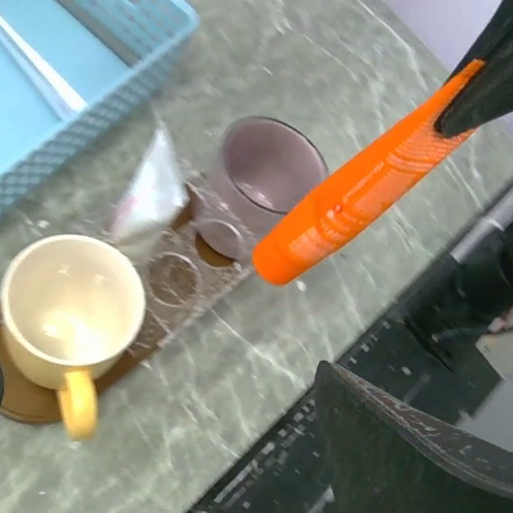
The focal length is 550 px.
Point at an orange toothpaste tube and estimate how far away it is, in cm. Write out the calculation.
Position in the image: (365, 187)
Endpoints: (358, 153), (396, 199)
Size in pixels = sqrt((396 - 358)^2 + (199 - 153)^2) = 60 px
True size: about 2.7 cm
Distance = focal length * true size / size in pixels = 550 * 2.7 / 60 = 24.8 cm
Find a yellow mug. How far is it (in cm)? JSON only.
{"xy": [74, 297], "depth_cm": 38.3}
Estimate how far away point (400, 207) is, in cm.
60.5
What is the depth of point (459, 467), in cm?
7.9
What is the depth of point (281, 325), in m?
0.503
